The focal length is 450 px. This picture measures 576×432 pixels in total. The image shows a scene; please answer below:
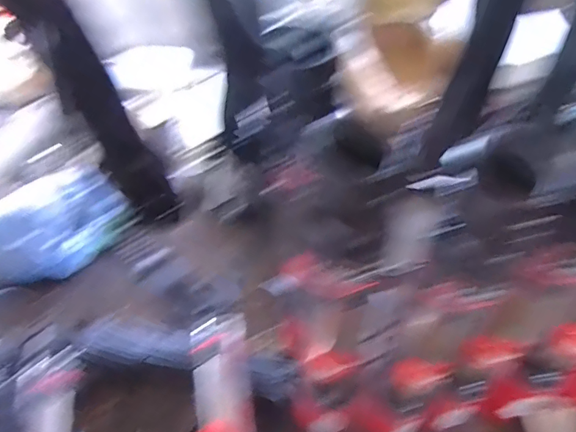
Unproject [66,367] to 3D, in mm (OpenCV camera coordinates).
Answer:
(-306, 216, 661)

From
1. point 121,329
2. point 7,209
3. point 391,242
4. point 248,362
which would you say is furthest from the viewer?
point 7,209

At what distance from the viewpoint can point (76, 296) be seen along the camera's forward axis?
2.571 feet

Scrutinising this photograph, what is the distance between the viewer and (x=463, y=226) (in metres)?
0.261

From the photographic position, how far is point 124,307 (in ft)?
2.519

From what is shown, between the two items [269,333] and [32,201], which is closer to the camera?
[269,333]

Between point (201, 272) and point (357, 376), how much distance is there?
385 mm

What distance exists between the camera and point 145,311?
0.768 m

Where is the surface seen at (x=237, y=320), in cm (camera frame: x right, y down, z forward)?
(-6.9, 15.2, 64.9)

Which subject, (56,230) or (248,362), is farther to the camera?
(56,230)

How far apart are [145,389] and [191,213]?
1.007 feet

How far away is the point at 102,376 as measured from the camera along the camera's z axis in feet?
2.298

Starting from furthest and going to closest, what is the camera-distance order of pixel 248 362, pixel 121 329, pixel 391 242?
pixel 121 329, pixel 248 362, pixel 391 242

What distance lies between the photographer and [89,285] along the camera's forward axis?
794mm

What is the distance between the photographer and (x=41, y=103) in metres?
0.997

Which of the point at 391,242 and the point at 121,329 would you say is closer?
the point at 391,242

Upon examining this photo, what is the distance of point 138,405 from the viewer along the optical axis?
67.8 centimetres

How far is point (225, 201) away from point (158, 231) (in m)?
0.135

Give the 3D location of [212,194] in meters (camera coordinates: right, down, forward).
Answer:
(-0.136, -0.037, 0.866)

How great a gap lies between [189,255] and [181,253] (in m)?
0.015

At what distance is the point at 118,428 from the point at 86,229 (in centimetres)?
32.1

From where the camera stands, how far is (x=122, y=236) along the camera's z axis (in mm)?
805

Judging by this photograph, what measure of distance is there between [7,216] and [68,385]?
34.6 cm
